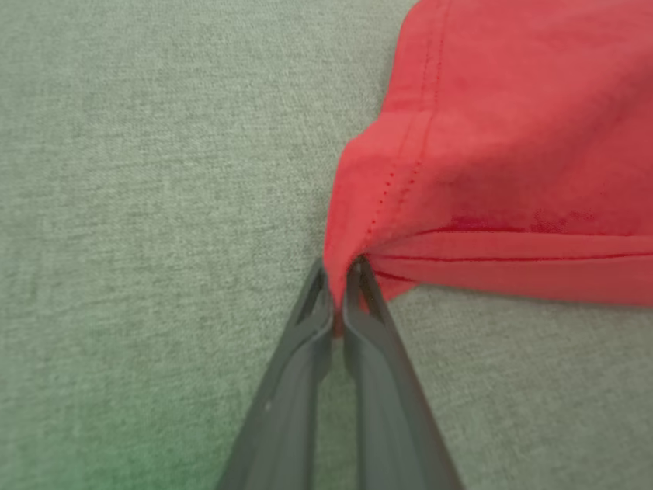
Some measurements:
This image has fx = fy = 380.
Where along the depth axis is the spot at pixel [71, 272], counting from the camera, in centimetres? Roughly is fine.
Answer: ~10 cm
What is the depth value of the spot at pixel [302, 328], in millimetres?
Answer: ~78 mm
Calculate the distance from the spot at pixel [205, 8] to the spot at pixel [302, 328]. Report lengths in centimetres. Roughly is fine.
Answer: ~16 cm
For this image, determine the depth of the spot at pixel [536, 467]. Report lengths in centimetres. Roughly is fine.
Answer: ~9 cm
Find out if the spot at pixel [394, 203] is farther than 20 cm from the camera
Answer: nope
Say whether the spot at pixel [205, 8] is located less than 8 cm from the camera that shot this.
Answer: nope
